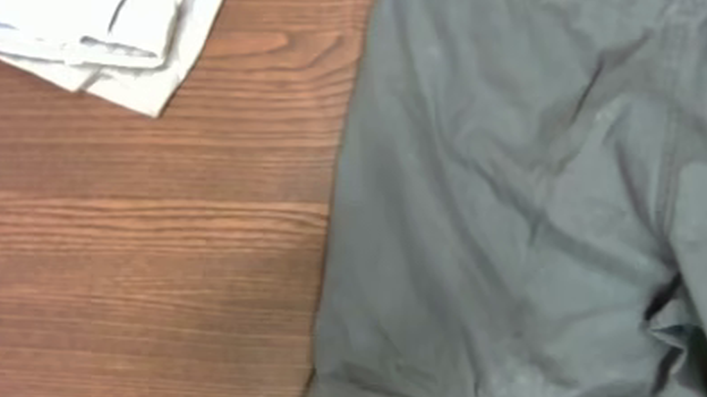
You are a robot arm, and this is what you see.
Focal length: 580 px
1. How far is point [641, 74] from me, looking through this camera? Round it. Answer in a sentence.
The distance from the camera to point [641, 74] is 41 cm.
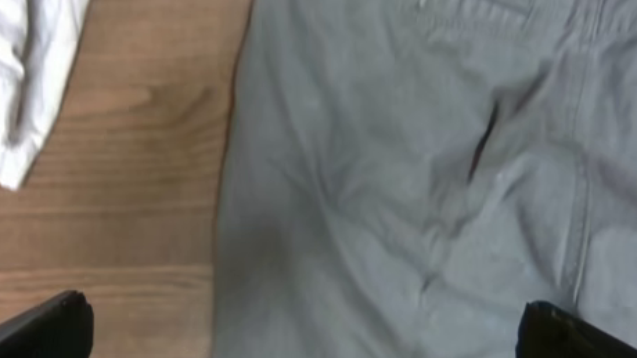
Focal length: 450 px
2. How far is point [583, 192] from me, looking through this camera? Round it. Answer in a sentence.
The distance from the camera to point [583, 192] is 28 cm.
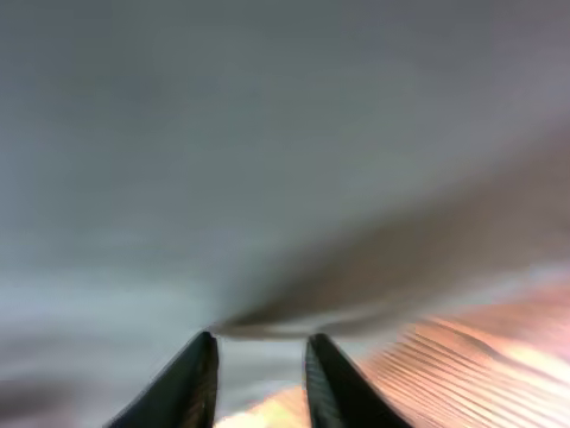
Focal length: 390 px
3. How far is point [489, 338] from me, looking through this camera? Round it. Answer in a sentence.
The distance from the camera to point [489, 338] is 26 cm.
